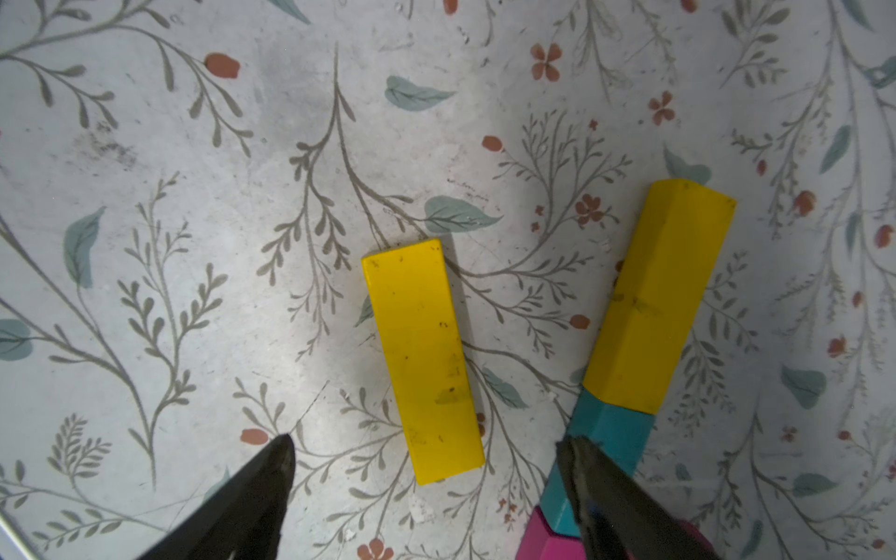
<question>What is the depth value of the teal plastic brick near (617,428)?</question>
<answer>Its depth is about 136 millimetres.</answer>
<question>What is the depth value of the long yellow plastic brick near (406,275)?</question>
<answer>Its depth is about 114 millimetres.</answer>
<question>Please report the left/right offset of the long yellow plastic brick near (406,275) from the gripper.</question>
<answer>12 millimetres to the left, more or less.</answer>
<question>The gripper must shift which way to line up with the teal plastic brick near (617,428), left or right?</question>
<answer>Right, I think.</answer>
